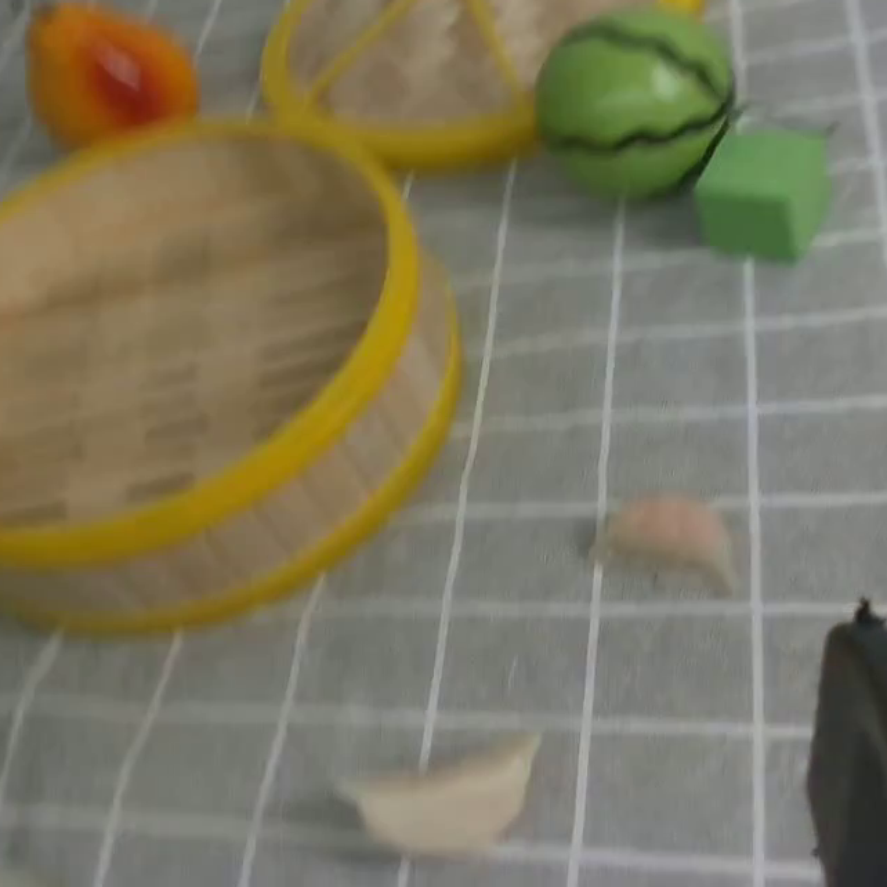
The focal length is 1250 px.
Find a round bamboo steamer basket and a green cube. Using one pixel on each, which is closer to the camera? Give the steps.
Round bamboo steamer basket: pixel (160, 380), depth: about 47.9 cm
Green cube: pixel (761, 191), depth: about 43.4 cm
Comparison: 43.4 < 47.9
Closer: green cube
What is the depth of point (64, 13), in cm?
57.4
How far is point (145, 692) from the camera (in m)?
0.425
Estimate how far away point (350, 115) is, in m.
0.572
